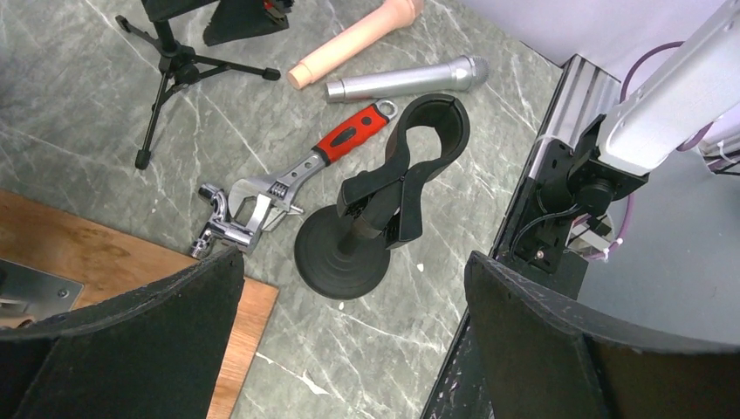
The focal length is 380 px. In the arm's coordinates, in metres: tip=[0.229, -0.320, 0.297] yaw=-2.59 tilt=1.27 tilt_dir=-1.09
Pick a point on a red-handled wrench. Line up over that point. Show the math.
Red-handled wrench: pixel (278, 185)
Where the gripper would land: (300, 319)
Gap right in the picture ≈ -0.037 m
Gap up in the picture ≈ 0.144 m
Picture right, in the arm's axes = (cos(yaw), sin(yaw)) = (cos(-2.59), sin(-2.59)) = (-0.852, -0.524)
Picture up, in the arm's axes = (-sin(yaw), cos(yaw)) = (0.524, -0.852)
Move = gap right * picture right + gap up * picture up = -0.037 * (-0.852, -0.524) + 0.144 * (0.524, -0.852) = (0.107, -0.103) m
Goal = tip + move = (0.229, -0.320) + (0.107, -0.103) = (0.336, -0.423) m
Distance to move = sqrt(0.107^2 + (-0.103)^2) = 0.149 m
Lined up already (within 0.02 m)? 0.149 >= 0.02, so no
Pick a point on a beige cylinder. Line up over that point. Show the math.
Beige cylinder: pixel (366, 28)
Where the gripper would land: (300, 319)
Gap right in the picture ≈ 0.053 m
Gap up in the picture ≈ 0.377 m
Picture right, in the arm's axes = (cos(yaw), sin(yaw)) = (cos(-2.59), sin(-2.59)) = (-0.852, -0.524)
Picture up, in the arm's axes = (-sin(yaw), cos(yaw)) = (0.524, -0.852)
Move = gap right * picture right + gap up * picture up = 0.053 * (-0.852, -0.524) + 0.377 * (0.524, -0.852) = (0.152, -0.349) m
Goal = tip + move = (0.229, -0.320) + (0.152, -0.349) = (0.381, -0.669) m
Distance to move = sqrt(0.152^2 + (-0.349)^2) = 0.381 m
Lined up already (within 0.02 m)? 0.381 >= 0.02, so no
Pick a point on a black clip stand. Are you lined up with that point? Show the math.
Black clip stand: pixel (376, 230)
Where the gripper would land: (300, 319)
Gap right in the picture ≈ 0.025 m
Gap up in the picture ≈ 0.031 m
Picture right, in the arm's axes = (cos(yaw), sin(yaw)) = (cos(-2.59), sin(-2.59)) = (-0.852, -0.524)
Picture up, in the arm's axes = (-sin(yaw), cos(yaw)) = (0.524, -0.852)
Move = gap right * picture right + gap up * picture up = 0.025 * (-0.852, -0.524) + 0.031 * (0.524, -0.852) = (-0.005, -0.040) m
Goal = tip + move = (0.229, -0.320) + (-0.005, -0.040) = (0.224, -0.360) m
Distance to move = sqrt((-0.005)^2 + (-0.040)^2) = 0.040 m
Lined up (within 0.02 m)? 0.040 >= 0.02, so no
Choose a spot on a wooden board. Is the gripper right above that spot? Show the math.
Wooden board: pixel (58, 243)
Where the gripper would land: (300, 319)
Gap right in the picture ≈ -0.238 m
Gap up in the picture ≈ 0.058 m
Picture right, in the arm's axes = (cos(yaw), sin(yaw)) = (cos(-2.59), sin(-2.59)) = (-0.852, -0.524)
Picture up, in the arm's axes = (-sin(yaw), cos(yaw)) = (0.524, -0.852)
Move = gap right * picture right + gap up * picture up = -0.238 * (-0.852, -0.524) + 0.058 * (0.524, -0.852) = (0.233, 0.075) m
Goal = tip + move = (0.229, -0.320) + (0.233, 0.075) = (0.462, -0.245) m
Distance to move = sqrt(0.233^2 + 0.075^2) = 0.245 m
Lined up (within 0.02 m)? 0.245 >= 0.02, so no
